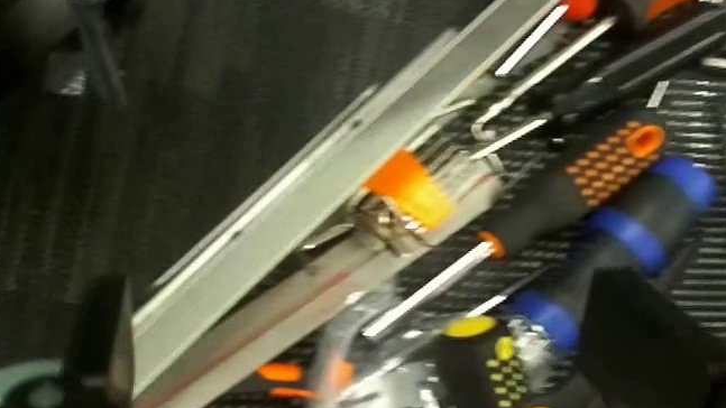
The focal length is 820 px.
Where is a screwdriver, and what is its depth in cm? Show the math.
Location: (605, 159)
Edges: (420, 305), (658, 115)
Size in pixels = sqrt((658 - 420)^2 + (305 - 115)^2) = 305 px
Physical size: about 16.0 cm
Depth = focal length * physical size / size in pixels = 820 * 16.0 / 305 = 43.0 cm
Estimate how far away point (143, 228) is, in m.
1.020
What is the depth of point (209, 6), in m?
1.049
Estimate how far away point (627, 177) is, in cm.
41.7
